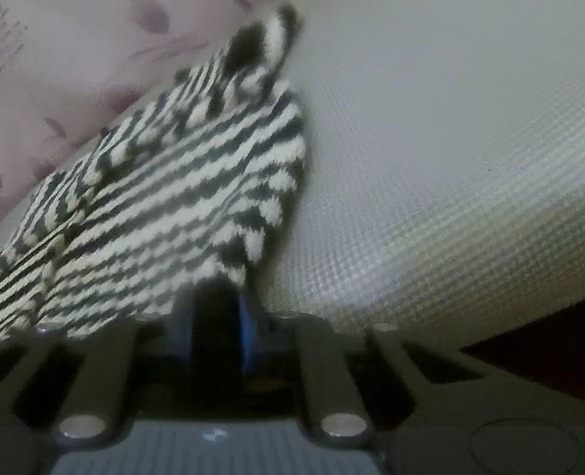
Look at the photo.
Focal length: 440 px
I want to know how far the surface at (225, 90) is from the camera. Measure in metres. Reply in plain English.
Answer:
The range from the camera to the surface at (225, 90) is 0.327 m.
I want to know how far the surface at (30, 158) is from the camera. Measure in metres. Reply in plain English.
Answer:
The range from the camera to the surface at (30, 158) is 0.782 m.
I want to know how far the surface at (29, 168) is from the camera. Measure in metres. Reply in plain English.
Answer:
The range from the camera to the surface at (29, 168) is 0.798 m.
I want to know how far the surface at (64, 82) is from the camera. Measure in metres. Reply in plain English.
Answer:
The range from the camera to the surface at (64, 82) is 0.662 m.
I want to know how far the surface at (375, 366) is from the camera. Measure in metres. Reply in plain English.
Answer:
The range from the camera to the surface at (375, 366) is 0.083 m.
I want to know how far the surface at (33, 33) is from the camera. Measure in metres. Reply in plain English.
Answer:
The range from the camera to the surface at (33, 33) is 0.596 m.
